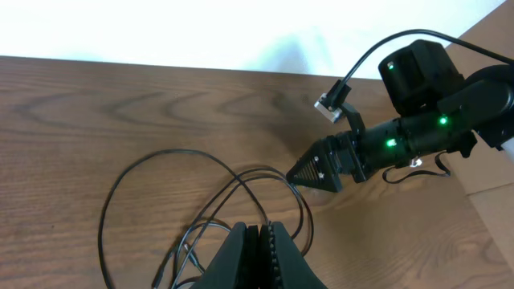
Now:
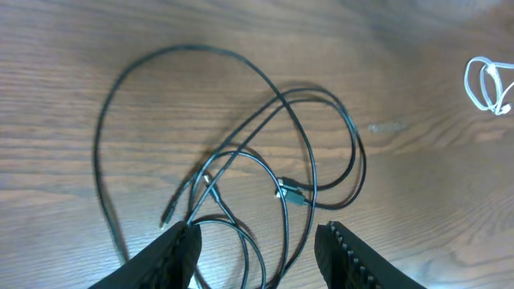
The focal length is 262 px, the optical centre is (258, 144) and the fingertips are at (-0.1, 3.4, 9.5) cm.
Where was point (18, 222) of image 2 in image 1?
out of view
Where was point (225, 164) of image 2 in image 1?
[198, 233]
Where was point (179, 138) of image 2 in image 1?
[163, 218]
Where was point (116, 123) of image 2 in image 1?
[115, 213]
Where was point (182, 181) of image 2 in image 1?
[167, 252]
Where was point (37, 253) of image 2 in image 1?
out of view
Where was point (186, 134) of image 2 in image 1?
[168, 215]
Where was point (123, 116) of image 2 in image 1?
[120, 207]
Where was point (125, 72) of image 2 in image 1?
[122, 175]
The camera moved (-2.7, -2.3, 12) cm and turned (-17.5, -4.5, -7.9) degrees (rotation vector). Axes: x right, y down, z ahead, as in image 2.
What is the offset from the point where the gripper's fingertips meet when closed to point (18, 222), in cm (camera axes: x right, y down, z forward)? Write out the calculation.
In image 1: out of view, so can't triangulate
Depth by eye ≈ 23.5 cm
Right of the camera ≈ -21.9 cm
Down from the camera ≈ 7.1 cm
Offset = (right, down, depth) - fingertips = (-21.9, 7.1, 23.5) - (-0.1, 3.4, 9.5) = (-21.8, 3.7, 14.0) cm
Would closing now pinch that exact spot? no
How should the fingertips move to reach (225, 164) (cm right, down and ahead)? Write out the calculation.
In image 1: (198, 233)
Lens distortion: small, but the shift is too small to rely on once the turn is undone
Depth by eye ≈ 31.5 cm
Right of the camera ≈ -4.1 cm
Down from the camera ≈ 2.3 cm
Offset = (right, down, depth) - fingertips = (-4.1, 2.3, 31.5) - (-0.1, 3.4, 9.5) = (-4.0, -1.1, 22.0) cm
Would closing now pinch that exact spot? no
